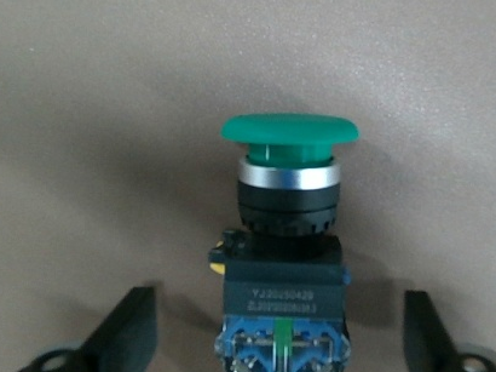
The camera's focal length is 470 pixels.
Looking at the wrist camera feed, what's the up/down separation between the button at (284, 255) and the gripper's pointing line in cm? Round it.
up 3
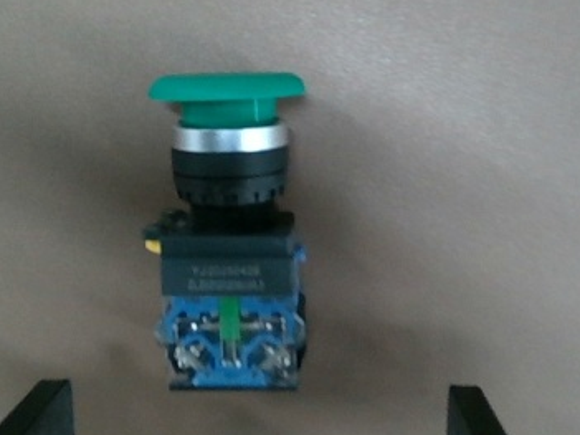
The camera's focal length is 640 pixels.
Looking at the wrist camera feed, what's the up/down separation between the button at (225, 250) and the gripper's pointing line in cm? Round it.
up 4
